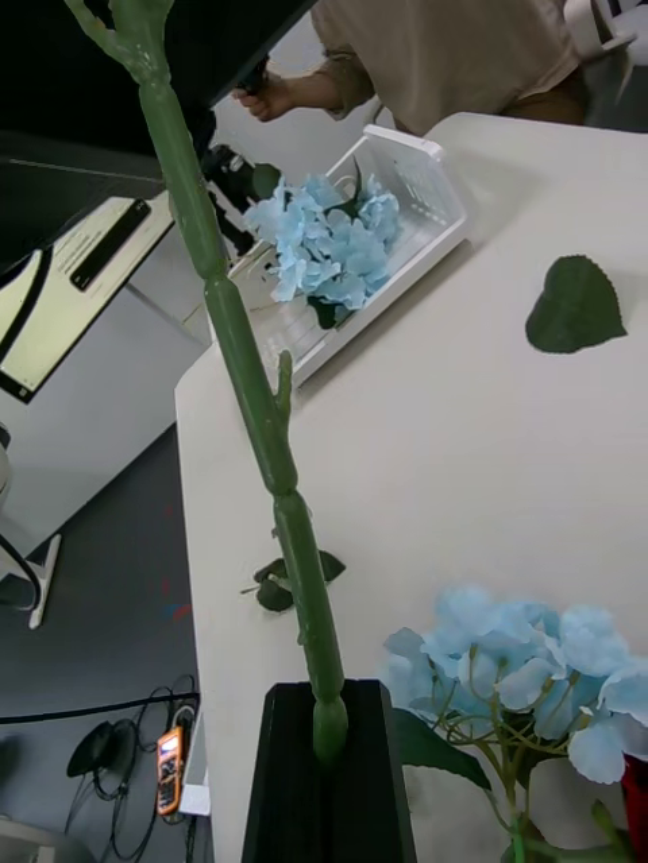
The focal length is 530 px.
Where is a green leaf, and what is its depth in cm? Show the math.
Location: (574, 304)
Edge pixels: (529, 317), (613, 290)
Size in the image = sqrt((613 - 529)^2 + (317 - 290)^2) = 88 px
True size: about 8.2 cm
Distance from the camera = focal length * true size / size in the image = 530 * 8.2 / 88 = 49.4 cm
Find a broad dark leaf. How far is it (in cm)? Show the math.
Location: (263, 181)
Edge pixels: (266, 163), (266, 198)
Size in the image = 198 - 163 = 35 px
True size: about 4.9 cm
Distance from the camera = focal length * true size / size in the image = 530 * 4.9 / 35 = 74.2 cm
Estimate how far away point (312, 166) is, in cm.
231.3
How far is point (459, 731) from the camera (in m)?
0.300
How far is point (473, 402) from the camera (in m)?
0.517
